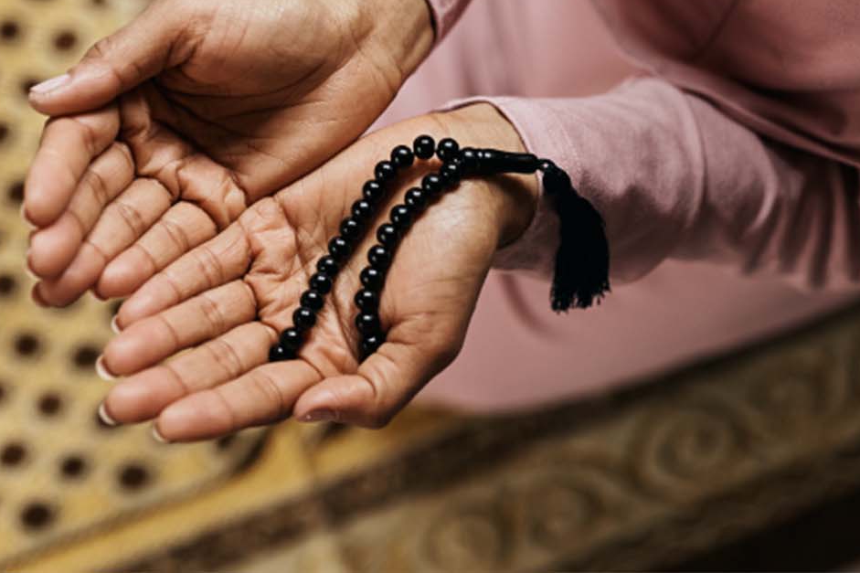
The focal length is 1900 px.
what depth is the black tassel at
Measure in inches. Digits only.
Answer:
25.8
